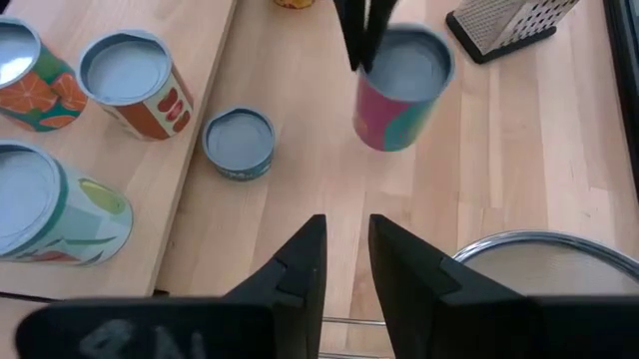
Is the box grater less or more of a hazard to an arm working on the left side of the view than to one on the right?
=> Less
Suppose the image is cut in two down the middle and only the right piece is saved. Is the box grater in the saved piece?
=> Yes
